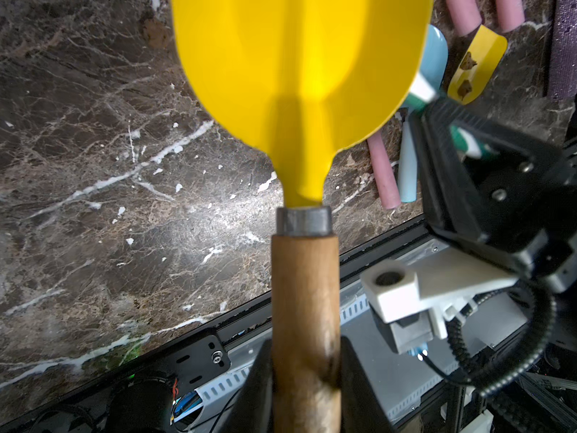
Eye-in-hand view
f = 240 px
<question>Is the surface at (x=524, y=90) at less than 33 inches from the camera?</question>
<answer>Yes</answer>
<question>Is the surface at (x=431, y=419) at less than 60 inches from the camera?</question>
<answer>Yes</answer>
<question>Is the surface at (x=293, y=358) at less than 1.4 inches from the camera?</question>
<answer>No</answer>
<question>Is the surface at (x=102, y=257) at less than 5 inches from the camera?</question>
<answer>No</answer>
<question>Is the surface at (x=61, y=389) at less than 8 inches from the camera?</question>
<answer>No</answer>
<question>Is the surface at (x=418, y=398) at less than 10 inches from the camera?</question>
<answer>No</answer>
